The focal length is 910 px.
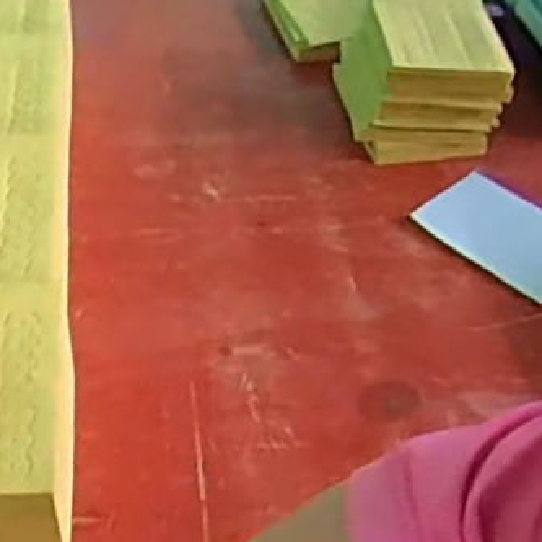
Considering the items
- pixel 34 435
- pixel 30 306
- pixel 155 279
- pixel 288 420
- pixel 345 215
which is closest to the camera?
pixel 34 435

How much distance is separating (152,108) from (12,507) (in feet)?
1.756

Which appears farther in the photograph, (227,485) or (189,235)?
(189,235)

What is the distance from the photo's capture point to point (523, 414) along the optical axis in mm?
389

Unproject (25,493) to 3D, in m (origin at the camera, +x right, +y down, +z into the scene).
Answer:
(-0.137, 0.125, 0.501)

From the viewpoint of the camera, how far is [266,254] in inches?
31.93

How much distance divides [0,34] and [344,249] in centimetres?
36.4

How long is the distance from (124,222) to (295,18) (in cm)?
39.6

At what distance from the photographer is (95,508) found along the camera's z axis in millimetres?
613

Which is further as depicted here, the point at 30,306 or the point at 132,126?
the point at 132,126

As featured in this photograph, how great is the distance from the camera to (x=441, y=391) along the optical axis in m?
0.702

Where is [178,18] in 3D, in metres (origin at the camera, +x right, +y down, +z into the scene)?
(-0.107, -0.292, 1.058)

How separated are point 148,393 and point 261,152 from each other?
1.026ft

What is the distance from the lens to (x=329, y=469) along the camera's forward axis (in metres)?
0.635

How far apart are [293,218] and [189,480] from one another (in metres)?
0.296

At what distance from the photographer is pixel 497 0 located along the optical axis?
111.2 cm

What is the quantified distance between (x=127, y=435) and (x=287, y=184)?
12.62 inches

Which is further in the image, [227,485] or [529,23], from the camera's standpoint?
[529,23]

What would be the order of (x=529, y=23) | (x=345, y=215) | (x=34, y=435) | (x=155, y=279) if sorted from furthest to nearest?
(x=529, y=23) > (x=345, y=215) > (x=155, y=279) > (x=34, y=435)

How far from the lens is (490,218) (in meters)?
0.864

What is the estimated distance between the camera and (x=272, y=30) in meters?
1.081

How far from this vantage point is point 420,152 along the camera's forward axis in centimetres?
92.2

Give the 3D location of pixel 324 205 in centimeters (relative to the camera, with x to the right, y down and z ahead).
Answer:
(5.0, -6.1, 86.7)
